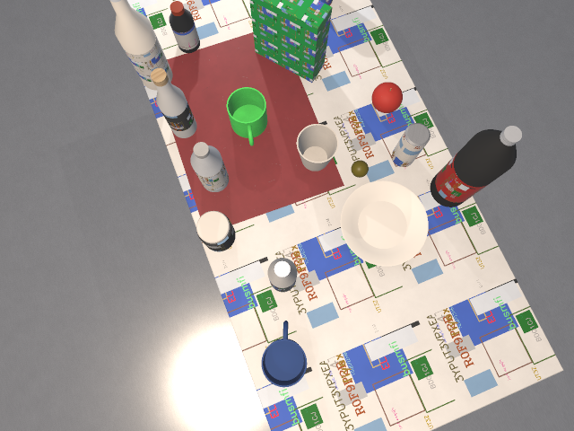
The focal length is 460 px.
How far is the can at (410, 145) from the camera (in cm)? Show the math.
Real size ≈ 5.0 cm
Endpoints: (401, 138), (420, 152)
Size in pixels = √((420 − 401)² + (152 − 138)²) = 24 px
Depth = focal length × real size ÷ size in pixels = 460 × 5.0 ÷ 24 = 95.8 cm
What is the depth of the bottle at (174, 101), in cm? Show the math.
Real size ≈ 5.6 cm
Endpoints: (161, 109), (184, 96)
Size in pixels = √((184 − 161)² + (109 − 96)²) = 26 px
Depth = focal length × real size ÷ size in pixels = 460 × 5.6 ÷ 26 = 99.1 cm
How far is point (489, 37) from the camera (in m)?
2.052
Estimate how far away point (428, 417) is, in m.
0.950
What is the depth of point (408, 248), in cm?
102.1
